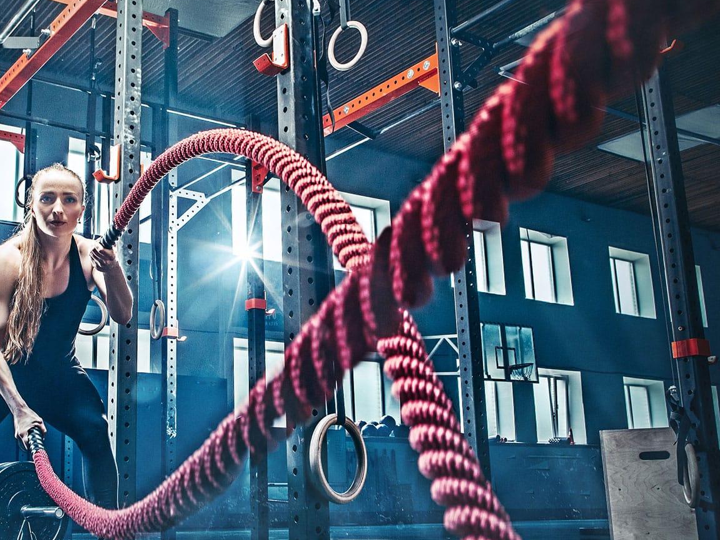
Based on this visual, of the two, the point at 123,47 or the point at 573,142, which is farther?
the point at 123,47

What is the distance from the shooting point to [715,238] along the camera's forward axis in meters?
15.3

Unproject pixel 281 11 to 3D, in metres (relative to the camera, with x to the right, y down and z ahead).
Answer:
(-0.23, -0.77, 2.38)

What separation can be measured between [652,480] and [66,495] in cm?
312

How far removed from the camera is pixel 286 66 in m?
2.31

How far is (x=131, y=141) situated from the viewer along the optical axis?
2.95 m

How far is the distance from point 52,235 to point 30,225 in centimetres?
10

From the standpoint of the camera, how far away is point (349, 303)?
0.69m

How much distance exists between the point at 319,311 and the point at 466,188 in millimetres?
201

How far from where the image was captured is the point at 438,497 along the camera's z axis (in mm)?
699

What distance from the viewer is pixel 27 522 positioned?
287 centimetres

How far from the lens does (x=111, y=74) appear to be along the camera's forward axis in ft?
29.2

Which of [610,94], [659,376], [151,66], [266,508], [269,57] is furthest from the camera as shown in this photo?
[659,376]

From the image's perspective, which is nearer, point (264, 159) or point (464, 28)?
point (264, 159)

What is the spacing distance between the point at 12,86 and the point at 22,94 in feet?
14.0

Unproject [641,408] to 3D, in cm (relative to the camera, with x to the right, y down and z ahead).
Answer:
(459, 228, 1387)

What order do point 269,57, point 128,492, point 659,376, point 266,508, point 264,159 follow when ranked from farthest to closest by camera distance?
point 659,376 > point 266,508 > point 128,492 > point 269,57 > point 264,159

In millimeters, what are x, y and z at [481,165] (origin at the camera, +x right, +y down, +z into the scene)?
(82, -72, 566)

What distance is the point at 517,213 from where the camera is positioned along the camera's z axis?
39.6 ft

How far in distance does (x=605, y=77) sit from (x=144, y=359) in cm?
823

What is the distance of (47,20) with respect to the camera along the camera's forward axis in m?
7.72

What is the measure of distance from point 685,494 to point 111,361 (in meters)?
2.26

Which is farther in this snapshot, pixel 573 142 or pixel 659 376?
pixel 659 376
